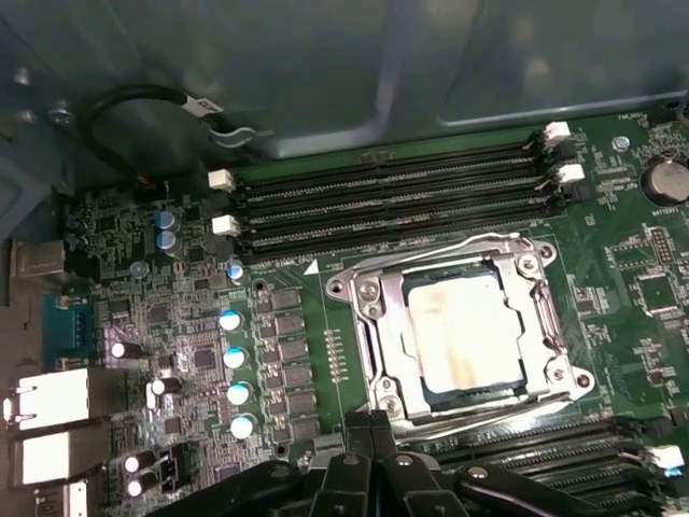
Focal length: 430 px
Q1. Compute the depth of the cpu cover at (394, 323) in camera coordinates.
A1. approximately 17.3 cm

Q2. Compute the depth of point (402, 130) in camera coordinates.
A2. approximately 19.3 cm

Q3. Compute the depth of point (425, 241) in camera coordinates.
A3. approximately 18.7 cm

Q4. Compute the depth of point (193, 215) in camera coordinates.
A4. approximately 18.8 cm

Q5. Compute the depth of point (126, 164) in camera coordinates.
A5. approximately 16.5 cm

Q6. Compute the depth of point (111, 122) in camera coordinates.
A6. approximately 15.0 cm

